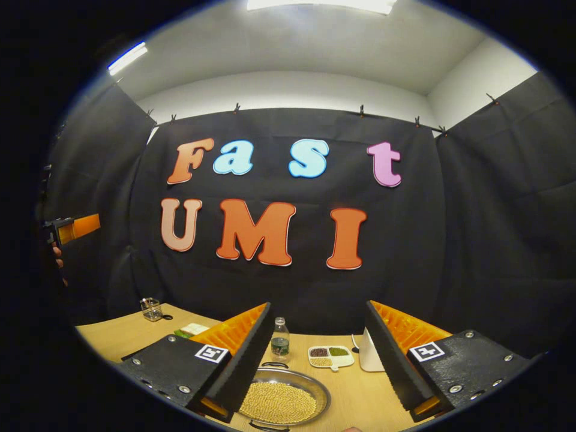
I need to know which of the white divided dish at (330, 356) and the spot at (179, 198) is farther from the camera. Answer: the spot at (179, 198)
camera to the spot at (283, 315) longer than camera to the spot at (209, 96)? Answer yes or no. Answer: no
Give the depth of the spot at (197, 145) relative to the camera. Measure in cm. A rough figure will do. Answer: 104 cm
